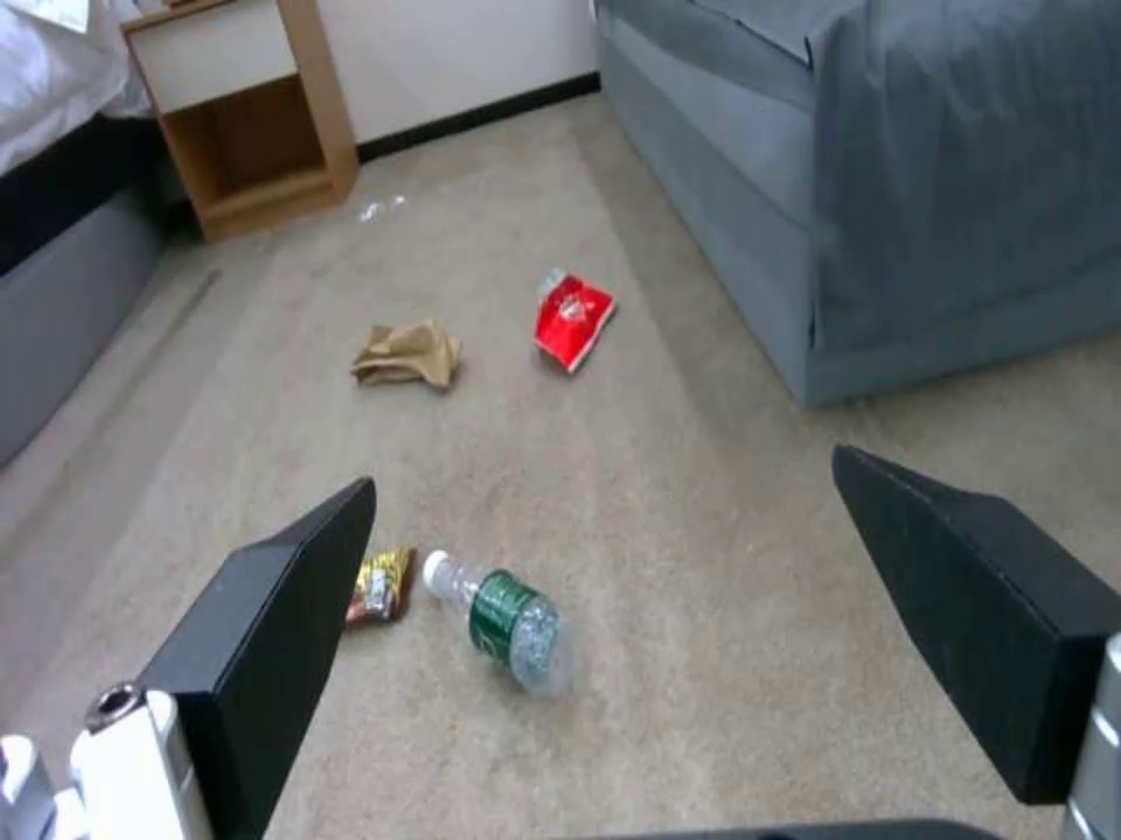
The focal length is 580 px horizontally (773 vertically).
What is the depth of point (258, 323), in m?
1.182
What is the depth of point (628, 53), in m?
1.145
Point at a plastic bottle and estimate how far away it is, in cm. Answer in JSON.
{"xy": [515, 625], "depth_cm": 47.3}
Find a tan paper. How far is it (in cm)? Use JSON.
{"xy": [398, 354], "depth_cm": 88.1}
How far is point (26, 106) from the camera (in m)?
1.114
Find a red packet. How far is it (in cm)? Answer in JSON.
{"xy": [573, 313], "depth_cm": 86.3}
